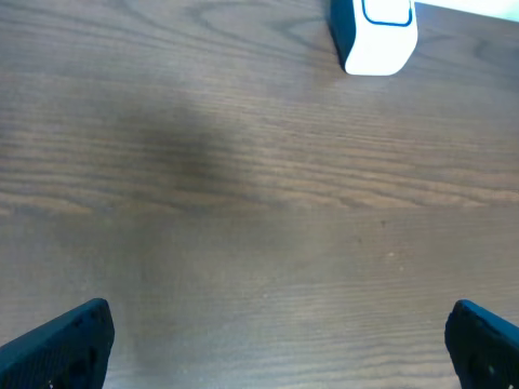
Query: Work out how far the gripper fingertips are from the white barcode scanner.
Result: 40.0 centimeters
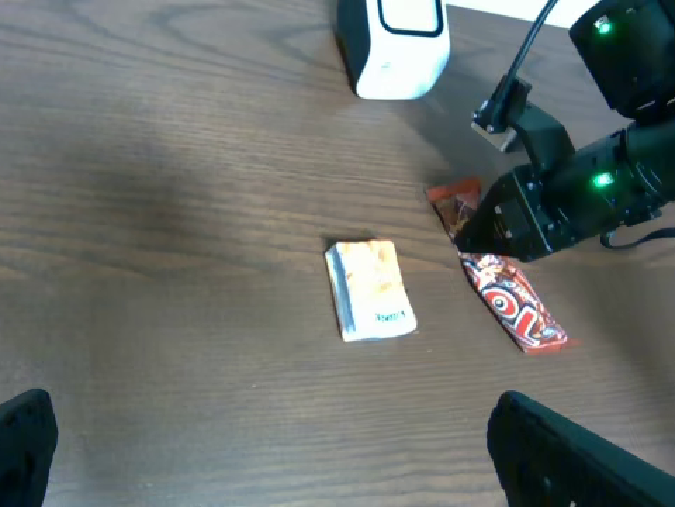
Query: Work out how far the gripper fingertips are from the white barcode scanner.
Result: 40.5 centimeters
